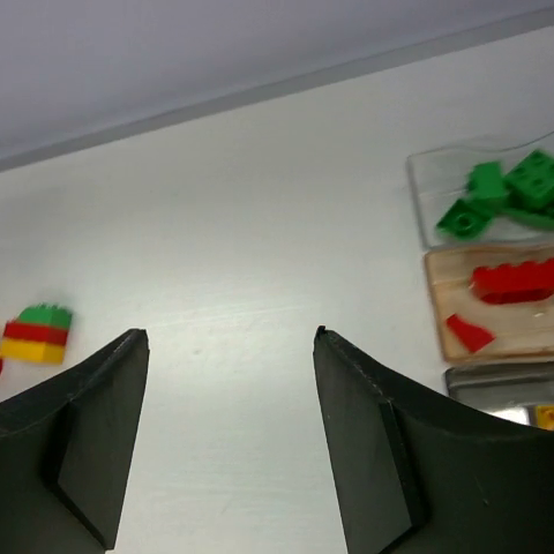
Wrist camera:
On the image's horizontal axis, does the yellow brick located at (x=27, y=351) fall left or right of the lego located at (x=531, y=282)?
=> left
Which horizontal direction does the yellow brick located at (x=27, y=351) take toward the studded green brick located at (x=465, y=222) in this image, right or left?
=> right
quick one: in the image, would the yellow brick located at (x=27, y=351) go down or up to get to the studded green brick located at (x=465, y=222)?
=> up
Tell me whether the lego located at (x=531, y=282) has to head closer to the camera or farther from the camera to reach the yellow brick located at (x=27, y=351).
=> farther
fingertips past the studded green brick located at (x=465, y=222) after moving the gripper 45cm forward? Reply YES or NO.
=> YES
